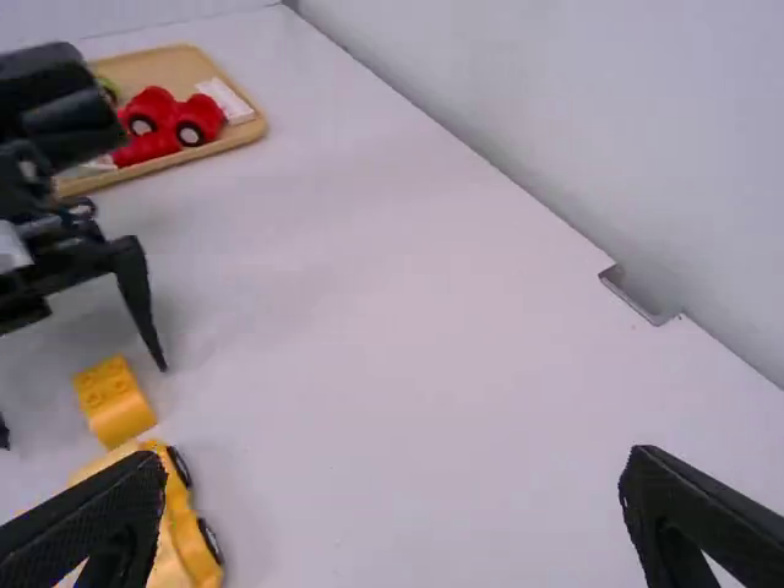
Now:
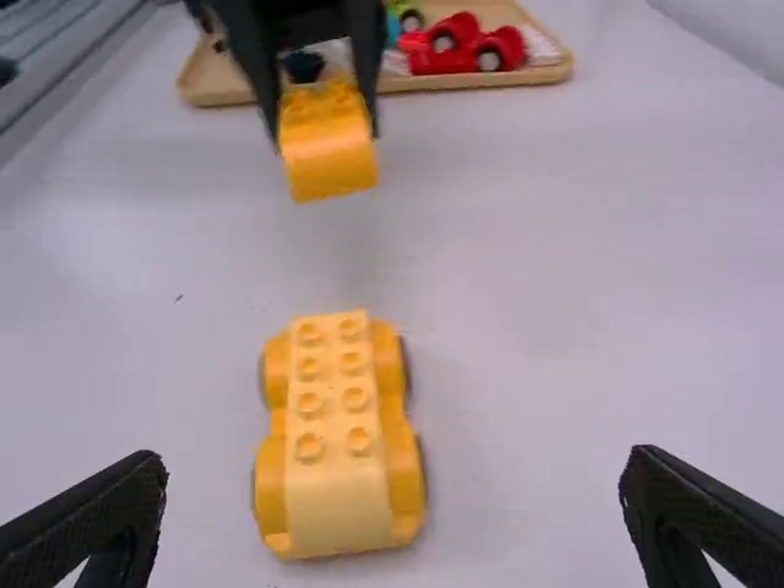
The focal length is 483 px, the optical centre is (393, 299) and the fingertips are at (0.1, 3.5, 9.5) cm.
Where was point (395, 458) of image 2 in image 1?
[184, 546]
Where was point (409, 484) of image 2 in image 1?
[201, 558]
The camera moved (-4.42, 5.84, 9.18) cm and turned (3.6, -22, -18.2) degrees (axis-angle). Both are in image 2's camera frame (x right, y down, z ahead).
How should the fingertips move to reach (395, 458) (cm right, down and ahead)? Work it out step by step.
In image 1: (184, 546)
Lens distortion: small
Without the rotation = (184, 546) rotated by (-3.6, 22, 18.2) degrees = (312, 511)
Disparity in x = 312 - 395 = -83 px
Pixels from centre = 312 - 393 = -81 px
Depth = (focal length * move right - pixels from centre * move ahead) / disparity = (483 * (-4.42) - (-81) * 9.18) / (-83) = (-2134.86 - (-743.58)) / (-83) = -1391.28 / (-83) = 16.8 cm
Right of the camera = (x - centre x) * depth / focal length = (395 - 393) * 16.8 / 483 = 0.1 cm
Down from the camera = (y - centre y) * depth / focal length = (458 - 299) * 16.8 / 483 = 5.5 cm
Offset = (right, down, depth) - fingertips = (0.1, 5.5, 16.8) - (0.1, 3.5, 9.5) = (0.0, 2.0, 7.3) cm
Would the fingertips close on that exact spot? no
